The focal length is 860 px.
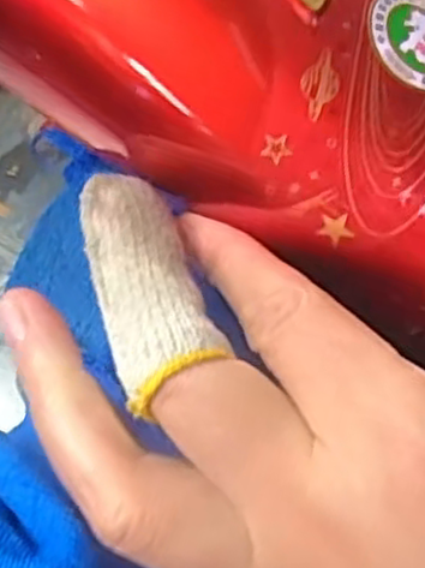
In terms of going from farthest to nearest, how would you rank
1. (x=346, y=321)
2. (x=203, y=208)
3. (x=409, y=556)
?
(x=203, y=208)
(x=346, y=321)
(x=409, y=556)

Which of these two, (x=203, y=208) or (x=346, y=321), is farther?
(x=203, y=208)

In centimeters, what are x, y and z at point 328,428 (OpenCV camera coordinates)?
(2.3, 2.8, 16.8)

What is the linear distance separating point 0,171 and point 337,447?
175mm

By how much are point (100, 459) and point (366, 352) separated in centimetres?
5.7

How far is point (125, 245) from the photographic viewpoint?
19.1 cm

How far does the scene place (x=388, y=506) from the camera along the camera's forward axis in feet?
0.521

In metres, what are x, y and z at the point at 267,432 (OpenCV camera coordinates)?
(0.011, 0.029, 0.171)

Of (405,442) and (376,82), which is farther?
(376,82)

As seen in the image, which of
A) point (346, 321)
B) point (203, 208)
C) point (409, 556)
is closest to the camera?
point (409, 556)

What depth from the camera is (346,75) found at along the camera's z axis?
185 mm

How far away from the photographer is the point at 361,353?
0.569ft

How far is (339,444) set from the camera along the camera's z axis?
165 mm

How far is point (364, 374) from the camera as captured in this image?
170mm

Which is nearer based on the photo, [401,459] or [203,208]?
[401,459]

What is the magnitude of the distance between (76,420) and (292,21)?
96mm

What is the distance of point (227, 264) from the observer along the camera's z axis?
0.198 m

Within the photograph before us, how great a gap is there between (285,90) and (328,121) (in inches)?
0.46

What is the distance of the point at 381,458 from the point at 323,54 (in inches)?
3.36

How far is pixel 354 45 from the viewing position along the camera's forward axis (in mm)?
185

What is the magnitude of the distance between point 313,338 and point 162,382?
0.032 meters

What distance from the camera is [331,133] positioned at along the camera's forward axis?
187 mm

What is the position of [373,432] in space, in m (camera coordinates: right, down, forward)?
(0.031, 0.028, 0.164)
